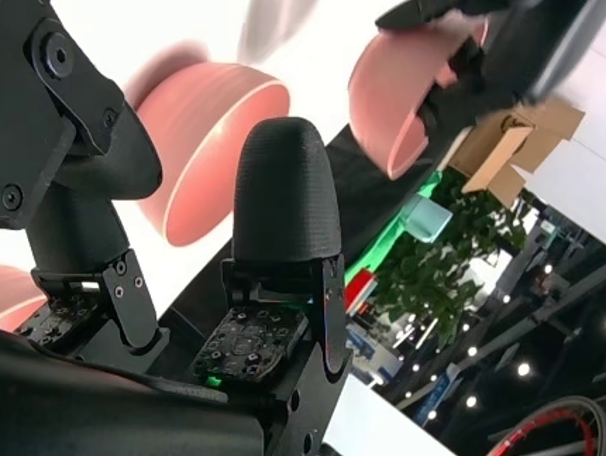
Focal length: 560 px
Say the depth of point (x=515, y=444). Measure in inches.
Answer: 196.2
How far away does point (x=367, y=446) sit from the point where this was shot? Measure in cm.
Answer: 211.1
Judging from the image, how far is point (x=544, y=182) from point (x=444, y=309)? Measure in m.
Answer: 1.573
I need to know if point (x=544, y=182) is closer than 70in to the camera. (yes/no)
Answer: no
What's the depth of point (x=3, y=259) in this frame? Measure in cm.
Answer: 29.8
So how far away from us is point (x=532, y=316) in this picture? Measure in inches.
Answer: 196.7
